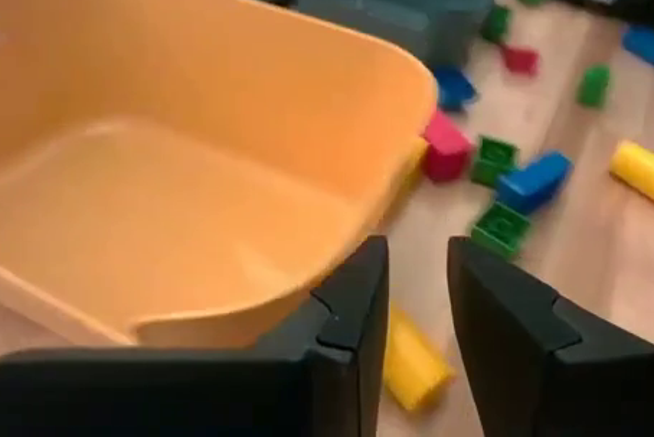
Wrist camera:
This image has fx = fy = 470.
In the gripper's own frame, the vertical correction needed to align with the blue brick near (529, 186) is 2.3 inches down.
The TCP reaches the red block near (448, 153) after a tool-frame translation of 1.8 inches to the right, 1.7 inches down and 9.2 inches forward.
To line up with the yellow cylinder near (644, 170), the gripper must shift right.
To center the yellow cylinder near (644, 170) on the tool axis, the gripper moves 8.1 inches to the right and 2.5 inches down.
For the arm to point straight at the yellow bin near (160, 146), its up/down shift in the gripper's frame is 1.6 inches down.
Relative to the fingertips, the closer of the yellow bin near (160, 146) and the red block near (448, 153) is the red block.
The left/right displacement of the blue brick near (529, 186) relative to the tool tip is 3.8 inches to the right.
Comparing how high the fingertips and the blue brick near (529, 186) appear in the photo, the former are lower.
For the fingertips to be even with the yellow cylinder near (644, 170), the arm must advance 9.9 inches.
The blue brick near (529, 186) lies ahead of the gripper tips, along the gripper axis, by 8.0 inches.
